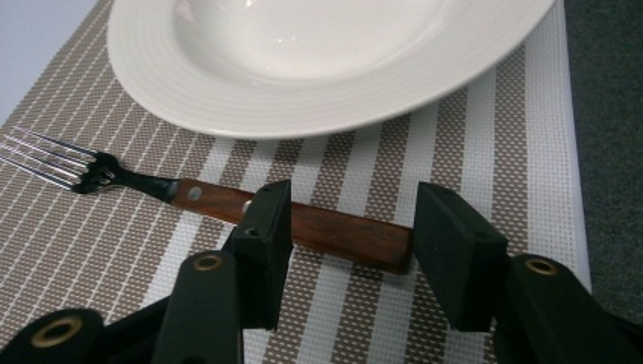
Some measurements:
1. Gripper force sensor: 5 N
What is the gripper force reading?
5 N
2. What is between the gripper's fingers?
The fork's wooden handle
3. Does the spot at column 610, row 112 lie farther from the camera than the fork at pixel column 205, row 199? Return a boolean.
true
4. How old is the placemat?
I can't tell its age from a photo.
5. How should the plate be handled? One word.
Carefully
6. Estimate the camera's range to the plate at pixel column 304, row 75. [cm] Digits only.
16.1
